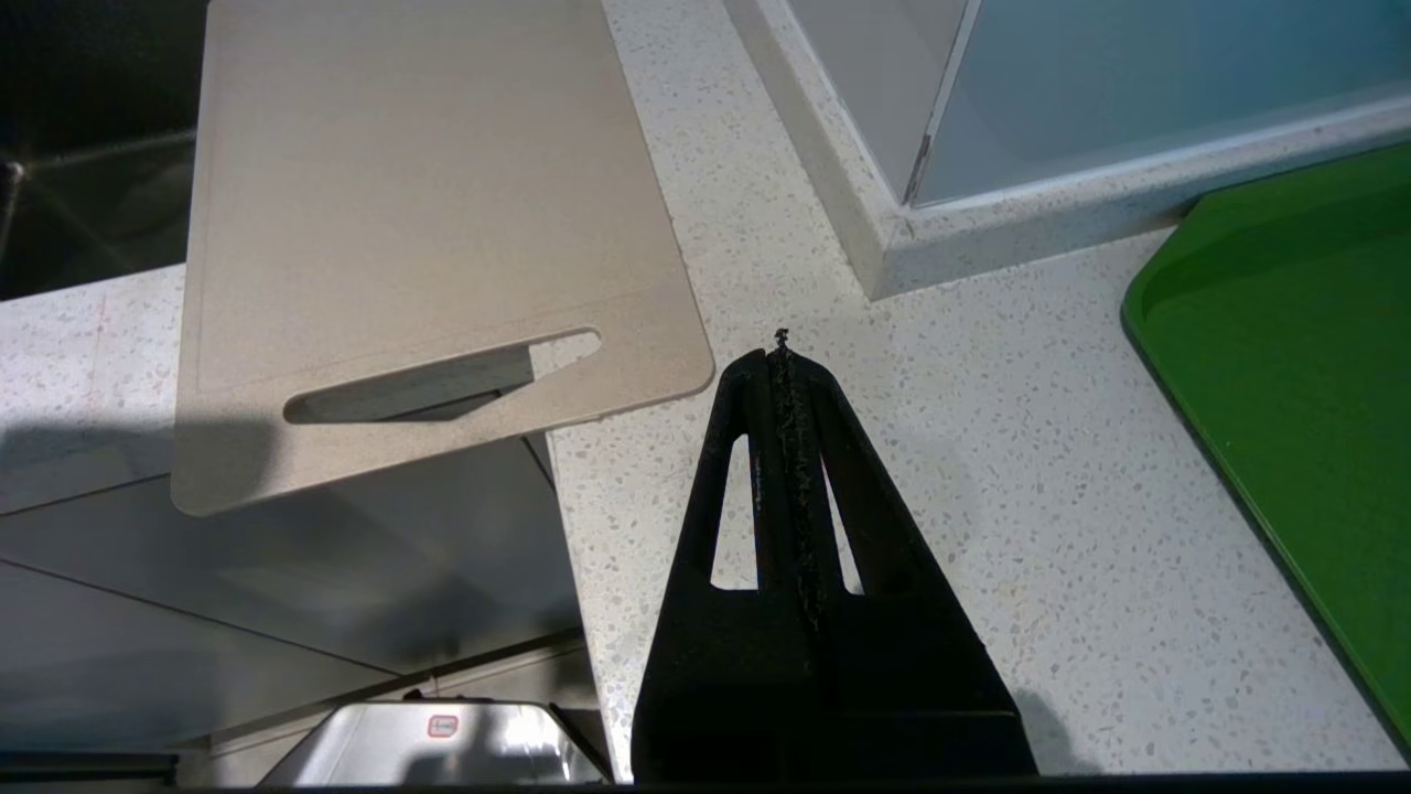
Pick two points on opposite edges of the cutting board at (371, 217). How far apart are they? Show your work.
Real span ~ 24.9 cm
Endpoints: (188, 263), (646, 150)
Span in the image = sqrt((646 - 188)**2 + (263 - 150)**2) = 472 px
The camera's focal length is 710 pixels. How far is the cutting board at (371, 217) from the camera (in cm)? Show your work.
Depth = focal length * real span / span in the image = 710 * 24.9 / 472 = 37.5 cm
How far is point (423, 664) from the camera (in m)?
0.927
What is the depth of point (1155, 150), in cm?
33.6
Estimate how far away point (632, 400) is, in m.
0.328
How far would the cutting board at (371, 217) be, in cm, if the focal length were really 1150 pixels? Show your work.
Depth = focal length * real span / span in the image = 1150 * 24.9 / 472 = 60.7 cm
